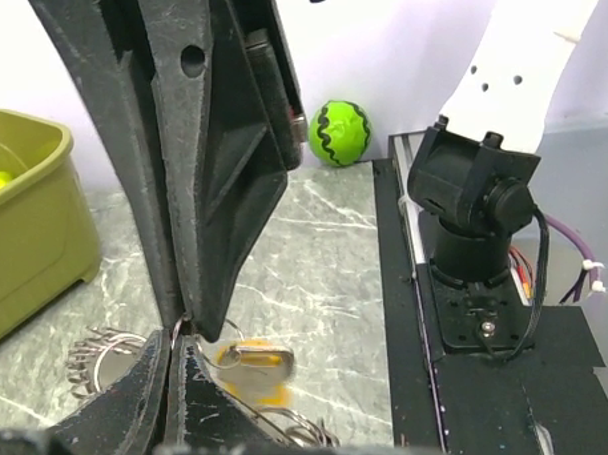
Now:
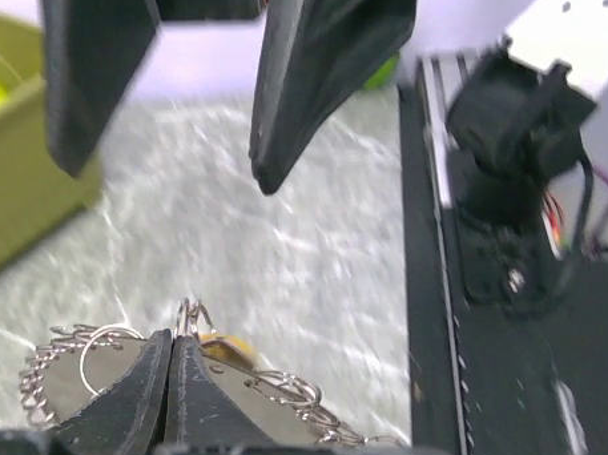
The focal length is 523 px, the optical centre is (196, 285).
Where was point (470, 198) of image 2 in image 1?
[440, 257]
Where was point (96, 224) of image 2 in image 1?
[94, 296]
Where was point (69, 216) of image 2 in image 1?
[68, 289]
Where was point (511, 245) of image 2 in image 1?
[482, 297]
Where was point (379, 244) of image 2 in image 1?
[360, 302]
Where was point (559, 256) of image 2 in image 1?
[528, 305]
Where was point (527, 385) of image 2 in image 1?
[507, 428]
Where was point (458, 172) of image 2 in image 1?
[429, 233]
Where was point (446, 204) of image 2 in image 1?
[420, 263]
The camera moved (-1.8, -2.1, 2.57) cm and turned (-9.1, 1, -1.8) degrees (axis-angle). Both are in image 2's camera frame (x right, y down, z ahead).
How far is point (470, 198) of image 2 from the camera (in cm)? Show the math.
In image 1: (440, 257)
Lens distortion: small
Without the rotation = (440, 257) rotated by (9.1, -1, 1.8) degrees = (436, 181)
Parallax in x = 436 - 470 = -34 px
Pixels from centre = 436 - 196 = 240 px
Depth = (focal length · move right - pixels from centre · move ahead) / parallax = (523 · (-1.8) - 240 · 2.57) / (-34) = (-941.4 - 616.8) / (-34) = -1558.2 / (-34) = 45.8 cm
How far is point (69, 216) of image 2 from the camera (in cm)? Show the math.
In image 1: (68, 289)
Lens distortion: small
Without the rotation = (68, 289) rotated by (9.1, -1, 1.8) degrees = (58, 201)
Parallax in y = 201 - 216 = -15 px
Pixels from centre = 201 - 285 = -84 px
Depth = (focal length · move down - pixels from centre · move ahead) / parallax = (523 · (-2.1) - (-84) · 2.57) / (-15) = (-1098.3 - (-215.88)) / (-15) = -882.42 / (-15) = 58.8 cm
